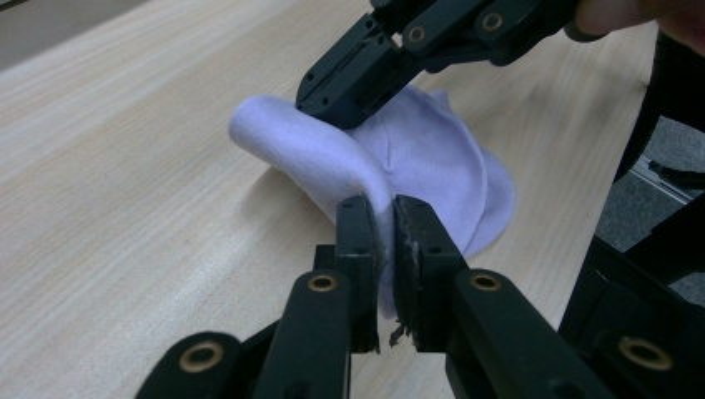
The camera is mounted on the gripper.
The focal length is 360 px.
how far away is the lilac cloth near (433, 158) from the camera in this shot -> The depth is 138 mm.
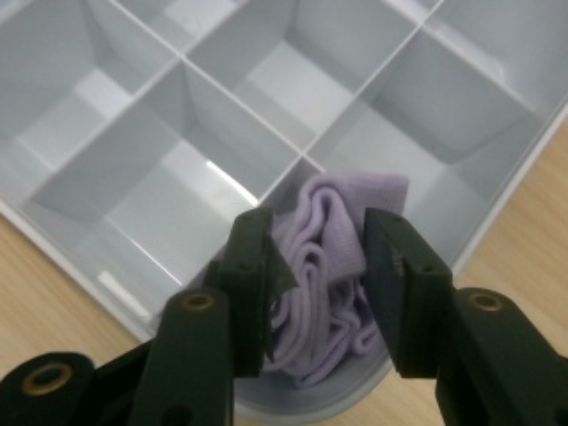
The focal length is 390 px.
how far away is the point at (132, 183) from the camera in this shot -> The depth is 187 mm.
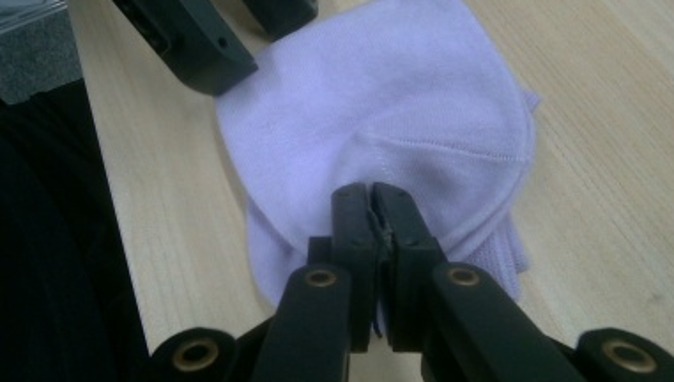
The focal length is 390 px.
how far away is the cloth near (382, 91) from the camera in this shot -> The depth is 98 mm.
